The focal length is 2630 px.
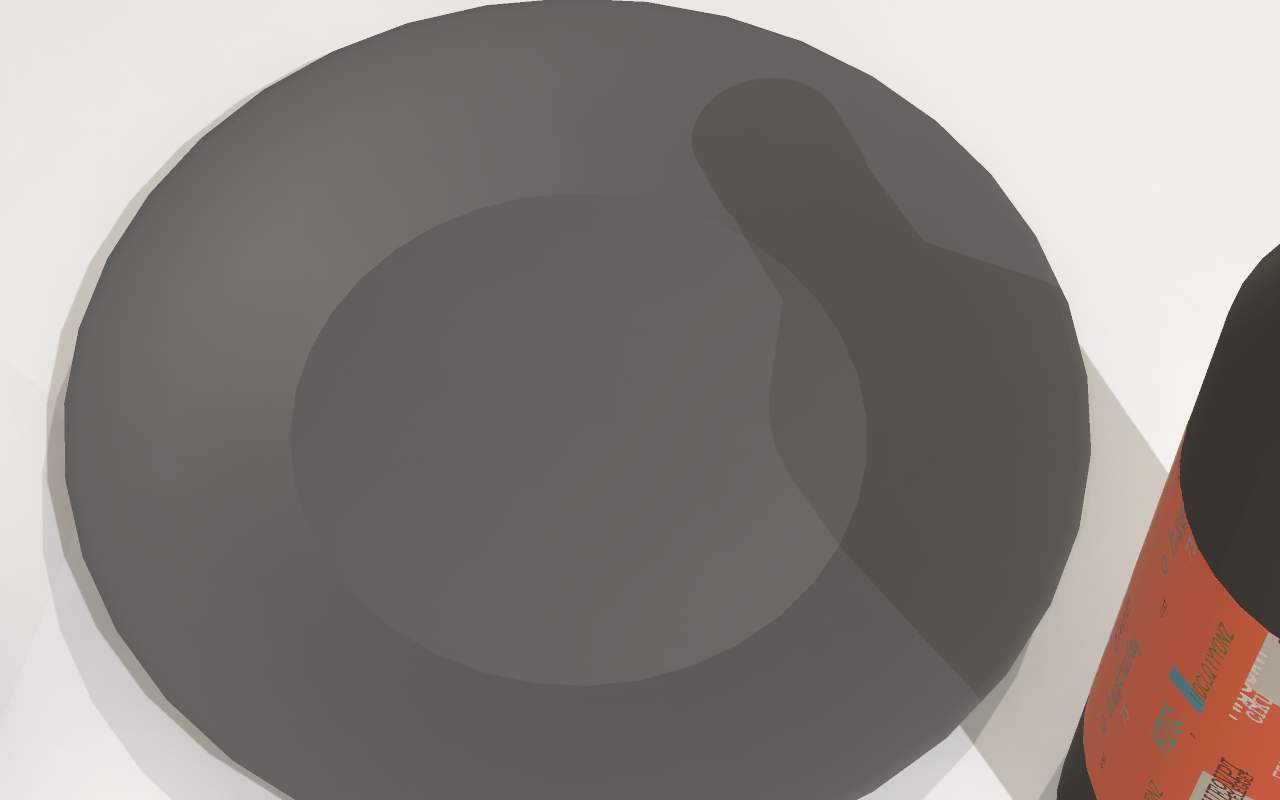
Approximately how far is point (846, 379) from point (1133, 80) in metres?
0.13

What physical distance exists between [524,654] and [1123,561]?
146mm

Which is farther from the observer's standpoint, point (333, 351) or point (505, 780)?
point (333, 351)

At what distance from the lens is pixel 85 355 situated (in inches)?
25.06

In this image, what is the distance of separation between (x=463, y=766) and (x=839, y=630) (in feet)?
0.31

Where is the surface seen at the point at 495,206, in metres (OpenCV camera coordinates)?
(-0.038, -0.050, 0.682)

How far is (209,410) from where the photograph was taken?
0.64 meters

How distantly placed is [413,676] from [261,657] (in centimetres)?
3.5

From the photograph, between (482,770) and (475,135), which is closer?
(482,770)

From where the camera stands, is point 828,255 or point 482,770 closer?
point 482,770

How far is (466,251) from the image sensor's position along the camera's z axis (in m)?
0.67

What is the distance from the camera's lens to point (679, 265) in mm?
673

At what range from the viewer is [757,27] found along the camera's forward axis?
27.34 inches

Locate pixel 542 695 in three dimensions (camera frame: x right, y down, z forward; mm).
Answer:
(-23, 68, 607)

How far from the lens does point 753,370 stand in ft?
2.15

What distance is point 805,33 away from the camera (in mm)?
720

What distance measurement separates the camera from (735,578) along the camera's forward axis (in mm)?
625
